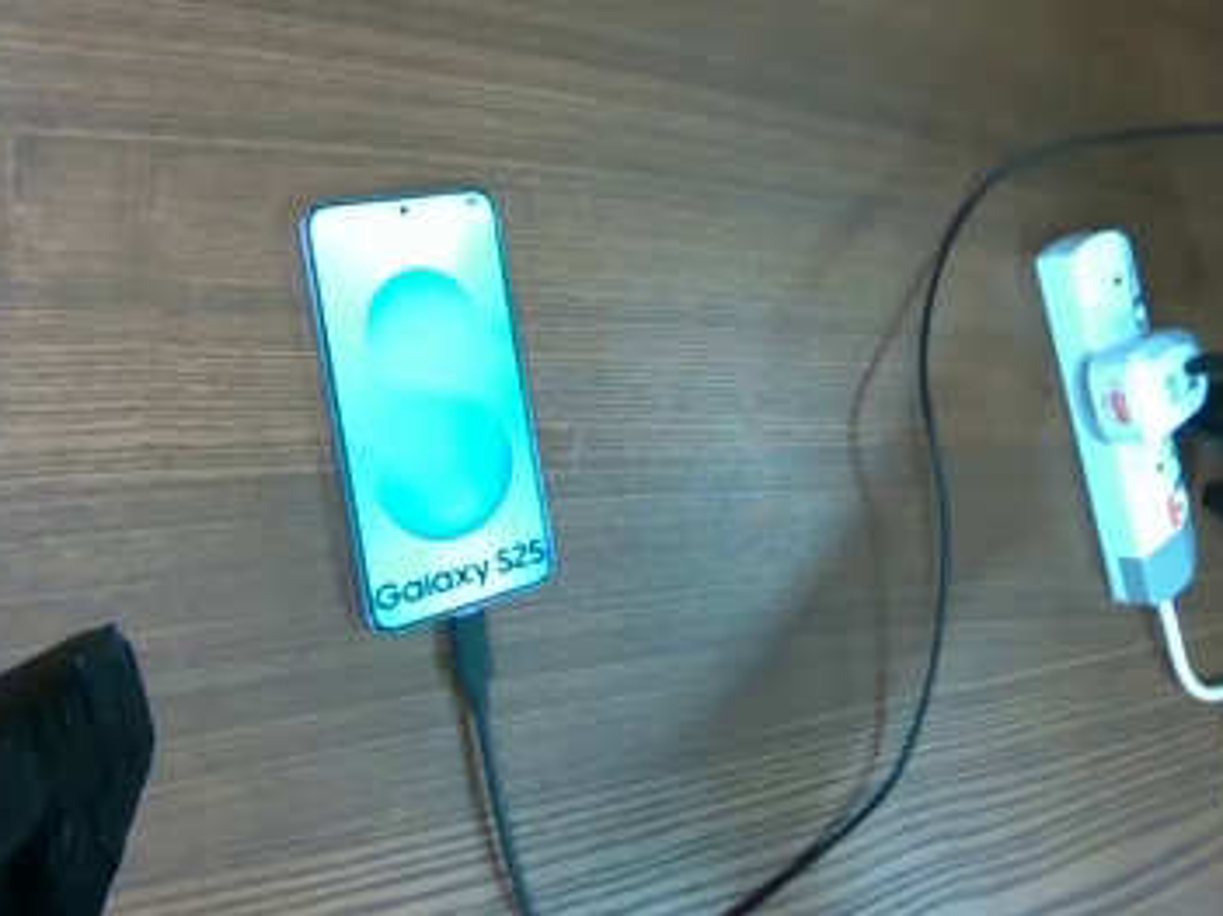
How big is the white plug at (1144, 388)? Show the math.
Real size ≈ 5.8 cm
Edge pixels: (1089, 399), (1201, 377)
Size in pixels = sqrt((1201 - 1089)^2 + (399 - 377)^2) = 114 px
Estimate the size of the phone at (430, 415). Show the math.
Real size ≈ 14.2 cm
Edge pixels: (393, 197), (463, 606)
Size in pixels = sqrt((463 - 393)^2 + (606 - 197)^2) = 415 px
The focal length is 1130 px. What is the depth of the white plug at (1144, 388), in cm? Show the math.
Distance from the camera = focal length * real size / size in pixels = 1130 * 5.8 / 114 = 57.5 cm
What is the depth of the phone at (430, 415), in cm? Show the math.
Distance from the camera = focal length * real size / size in pixels = 1130 * 14.2 / 415 = 38.7 cm
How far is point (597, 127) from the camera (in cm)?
44.1
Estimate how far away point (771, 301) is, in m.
0.488
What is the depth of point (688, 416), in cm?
45.8
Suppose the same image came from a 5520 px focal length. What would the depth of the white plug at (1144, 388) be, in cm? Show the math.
Distance from the camera = focal length * real size / size in pixels = 5520 * 5.8 / 114 = 280.8 cm
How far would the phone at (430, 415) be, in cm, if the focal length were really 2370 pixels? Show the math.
Distance from the camera = focal length * real size / size in pixels = 2370 * 14.2 / 415 = 81.1 cm
